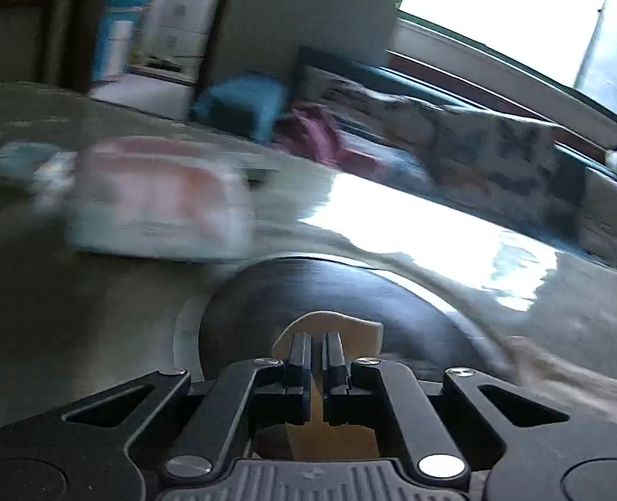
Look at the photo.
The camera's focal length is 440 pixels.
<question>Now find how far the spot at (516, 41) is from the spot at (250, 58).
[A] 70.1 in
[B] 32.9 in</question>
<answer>[A]</answer>
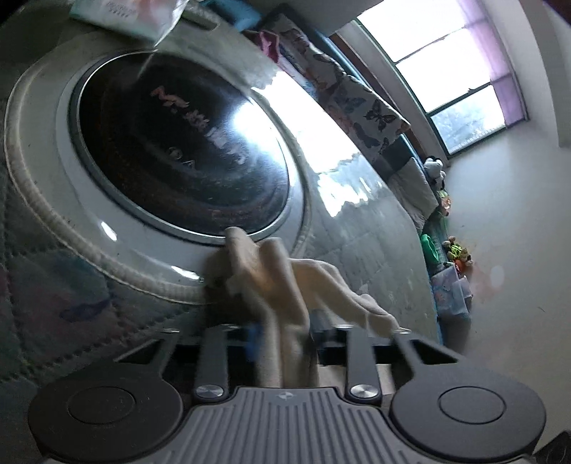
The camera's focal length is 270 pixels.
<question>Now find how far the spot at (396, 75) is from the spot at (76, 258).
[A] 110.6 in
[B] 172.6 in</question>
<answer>[A]</answer>
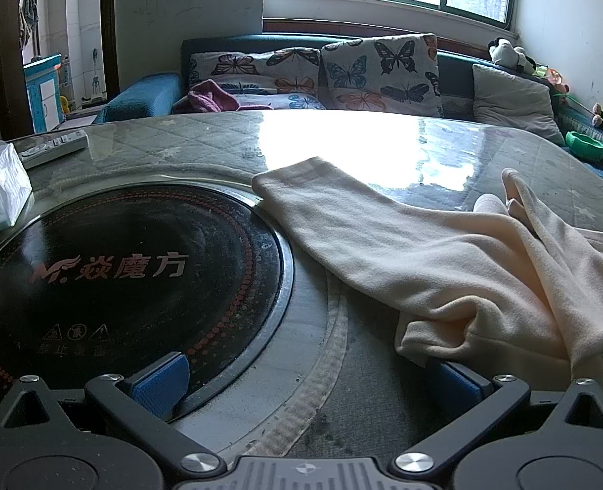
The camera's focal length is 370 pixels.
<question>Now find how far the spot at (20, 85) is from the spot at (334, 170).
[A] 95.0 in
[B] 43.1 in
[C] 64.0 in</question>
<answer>[A]</answer>
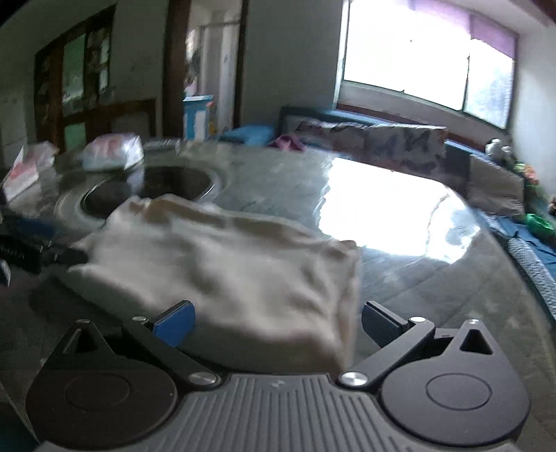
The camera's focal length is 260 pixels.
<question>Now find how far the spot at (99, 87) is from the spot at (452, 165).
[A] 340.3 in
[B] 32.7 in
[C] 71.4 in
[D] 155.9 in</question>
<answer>[D]</answer>
